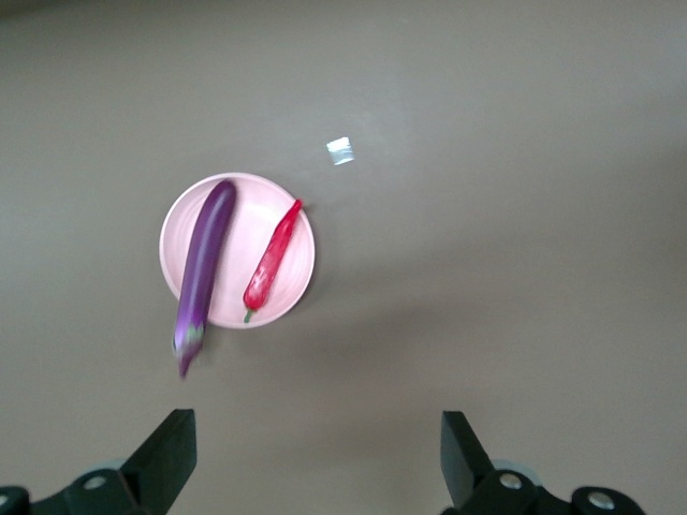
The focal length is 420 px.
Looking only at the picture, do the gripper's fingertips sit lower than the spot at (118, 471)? no
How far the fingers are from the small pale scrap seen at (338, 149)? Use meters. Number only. 0.419
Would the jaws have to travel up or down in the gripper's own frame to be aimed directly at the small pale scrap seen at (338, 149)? up
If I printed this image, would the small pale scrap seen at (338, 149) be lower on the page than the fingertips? no
